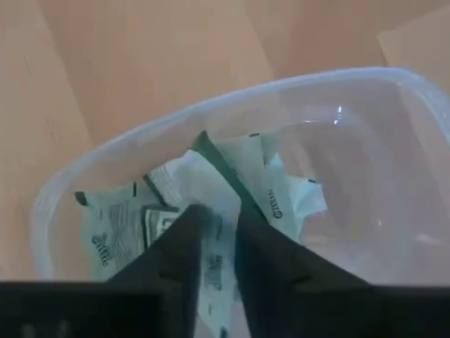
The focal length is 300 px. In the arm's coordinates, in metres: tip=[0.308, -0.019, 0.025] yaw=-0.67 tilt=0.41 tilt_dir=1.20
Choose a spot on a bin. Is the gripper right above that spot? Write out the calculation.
Bin: at (411, 104)
Spot straight below the gripper: (217, 210)
Error right in the image ≈ 0.087 m
Error up in the image ≈ 0.048 m
Image right, in the arm's axes = (cos(yaw), sin(yaw)) = (cos(-0.67), sin(-0.67)) = (0.784, -0.621)
Image up, in the arm's axes = (-sin(yaw), cos(yaw)) = (0.621, 0.784)
Move = error right * image right + error up * image up = 0.087 * (0.784, -0.621) + 0.048 * (0.621, 0.784) = (0.098, -0.016) m
Target = tip + move = (0.308, -0.019) + (0.098, -0.016) = (0.406, -0.035) m
Length of the move = sqrt(0.098^2 + (-0.016)^2) = 0.099 m
Lined up (within 0.02 m)? 0.099 >= 0.02, so no
